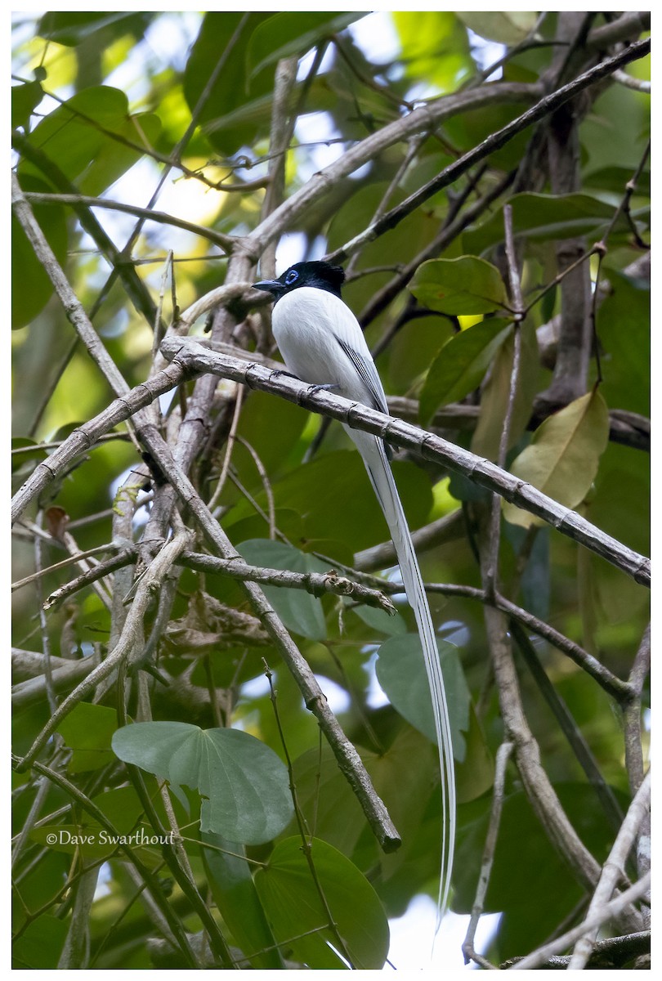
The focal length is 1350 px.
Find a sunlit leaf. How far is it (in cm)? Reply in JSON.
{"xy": [93, 137], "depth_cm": 92.4}
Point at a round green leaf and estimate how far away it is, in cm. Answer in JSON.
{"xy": [215, 775], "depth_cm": 68.5}
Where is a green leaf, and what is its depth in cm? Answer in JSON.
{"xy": [333, 495], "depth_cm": 92.8}
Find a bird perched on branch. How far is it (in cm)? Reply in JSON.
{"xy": [357, 379], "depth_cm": 91.0}
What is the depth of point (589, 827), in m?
0.892
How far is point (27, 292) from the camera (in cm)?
90.4
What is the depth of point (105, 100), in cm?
90.5
